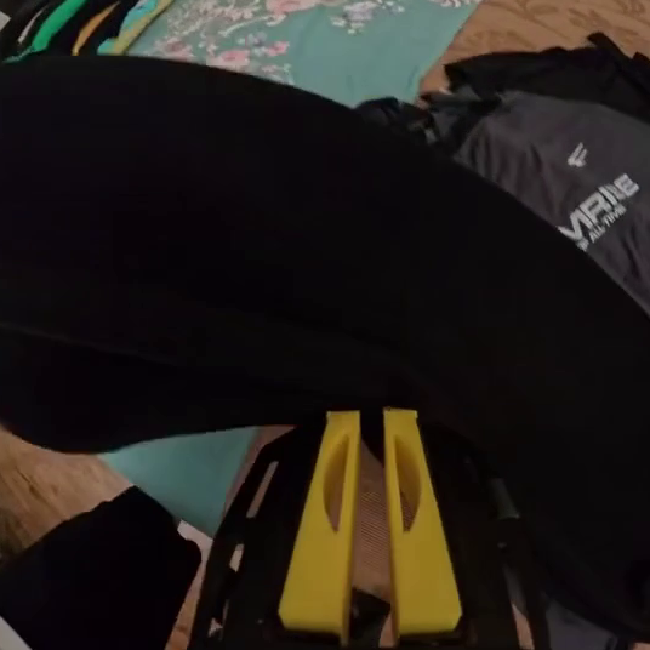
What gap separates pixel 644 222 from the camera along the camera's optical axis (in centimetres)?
33.7

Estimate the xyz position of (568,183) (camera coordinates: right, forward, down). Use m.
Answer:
(0.316, 0.381, -0.216)

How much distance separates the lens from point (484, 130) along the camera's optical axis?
43.0 cm

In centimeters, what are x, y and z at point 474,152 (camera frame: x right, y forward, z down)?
(19.6, 42.8, -25.2)

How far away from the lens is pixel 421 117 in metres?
0.458

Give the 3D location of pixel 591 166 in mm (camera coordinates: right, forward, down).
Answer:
(368, 385, -261)

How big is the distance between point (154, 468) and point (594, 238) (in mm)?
712

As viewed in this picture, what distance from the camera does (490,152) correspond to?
42.1 cm

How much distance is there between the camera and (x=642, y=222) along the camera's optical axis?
0.338 metres

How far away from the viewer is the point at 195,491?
0.434 metres

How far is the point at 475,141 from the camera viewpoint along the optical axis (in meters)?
0.430

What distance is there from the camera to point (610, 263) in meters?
0.347

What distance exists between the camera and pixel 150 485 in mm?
463
